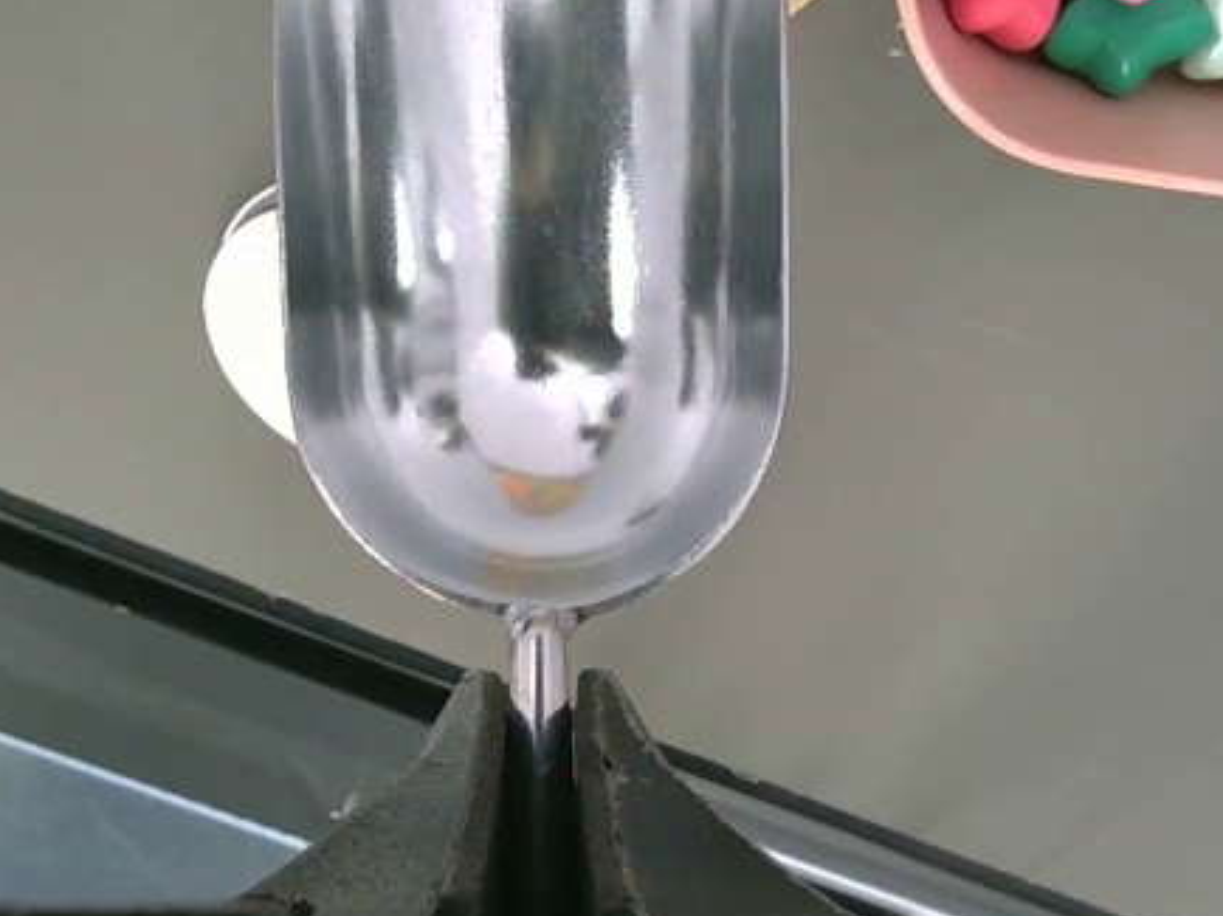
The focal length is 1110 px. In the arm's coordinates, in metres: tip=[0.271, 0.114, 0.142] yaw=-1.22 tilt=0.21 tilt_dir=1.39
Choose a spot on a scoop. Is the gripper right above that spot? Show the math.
Scoop: pixel (531, 49)
Where the gripper would land: (665, 220)
Error right in the picture ≈ -0.001 m
Error up in the picture ≈ 0.084 m
Picture right, in the arm's axes = (cos(yaw), sin(yaw)) = (cos(-1.22), sin(-1.22)) = (0.344, -0.939)
Picture up, in the arm's axes = (-sin(yaw), cos(yaw)) = (0.939, 0.344)
Move = error right · picture right + error up · picture up = -0.001 · (0.344, -0.939) + 0.084 · (0.939, 0.344) = (0.079, 0.030) m
Goal = tip + move = (0.271, 0.114) + (0.079, 0.030) = (0.350, 0.144) m
Distance to move = √(0.079² + 0.030²) = 0.085 m
Lined up (within 0.02 m)? 0.085 ≥ 0.02, so no
